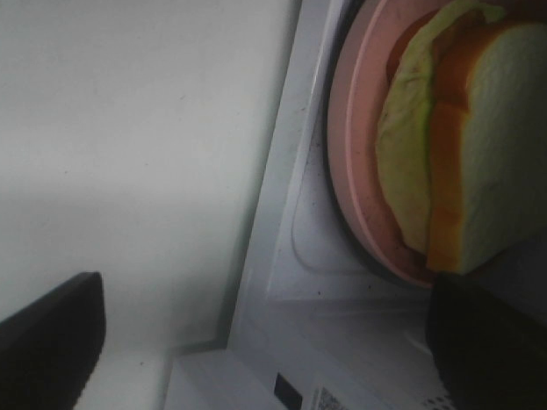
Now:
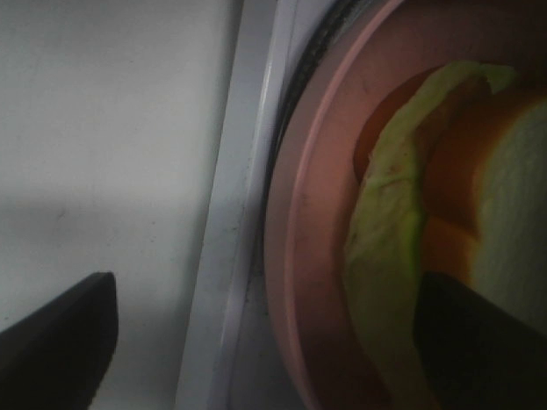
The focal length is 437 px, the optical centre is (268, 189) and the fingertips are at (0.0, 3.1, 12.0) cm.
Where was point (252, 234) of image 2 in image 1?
[314, 116]
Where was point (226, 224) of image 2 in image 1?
[296, 107]
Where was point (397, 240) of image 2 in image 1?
[414, 120]
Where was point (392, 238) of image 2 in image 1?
[410, 119]
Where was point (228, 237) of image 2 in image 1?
[297, 116]
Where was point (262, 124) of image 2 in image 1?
[327, 34]
